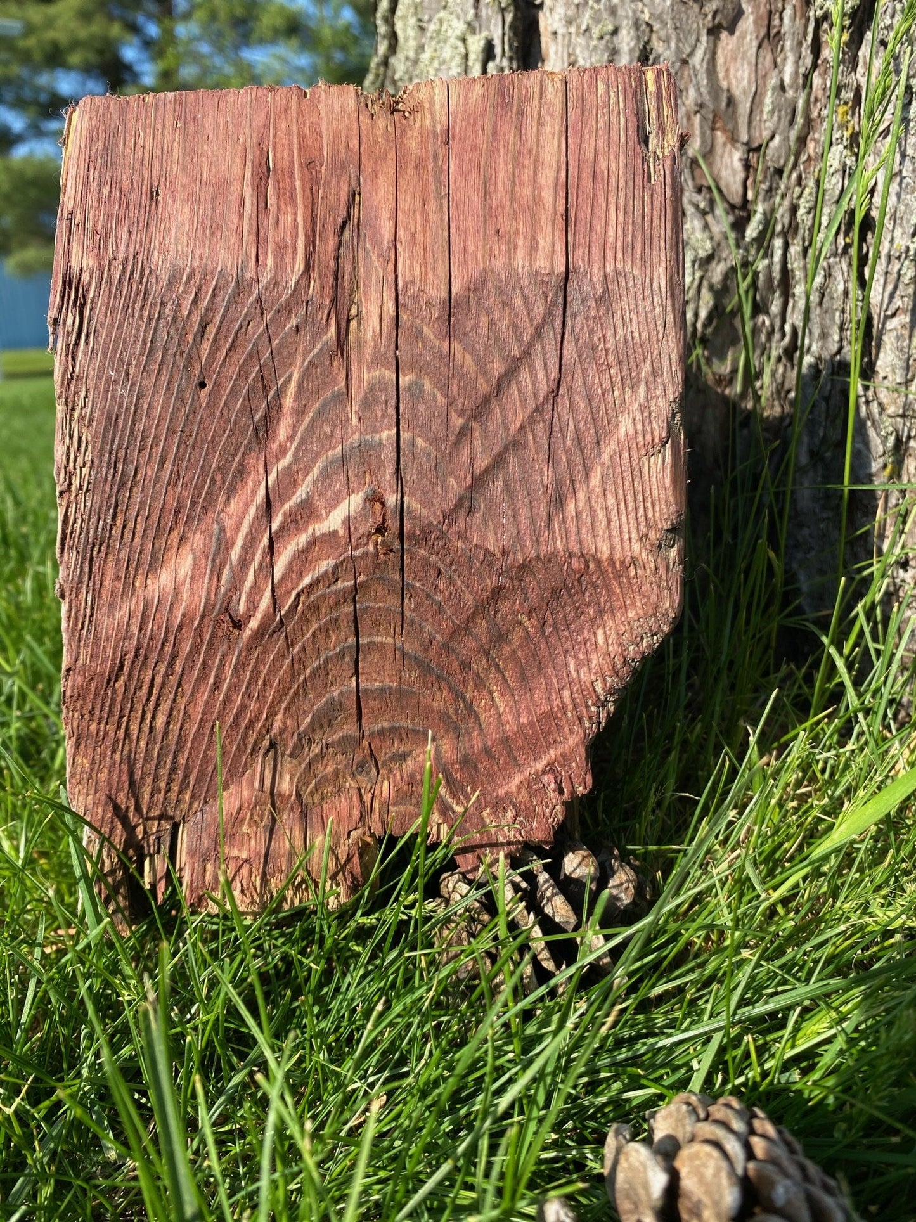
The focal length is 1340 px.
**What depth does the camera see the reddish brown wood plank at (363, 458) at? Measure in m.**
0.299 m

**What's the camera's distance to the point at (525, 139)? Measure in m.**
0.288 m

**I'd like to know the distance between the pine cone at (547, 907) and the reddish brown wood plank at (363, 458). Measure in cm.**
11.0 cm

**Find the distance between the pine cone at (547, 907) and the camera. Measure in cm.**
30.4 cm

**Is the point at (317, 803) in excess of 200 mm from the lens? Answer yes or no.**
yes

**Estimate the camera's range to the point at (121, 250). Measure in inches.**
11.7 in

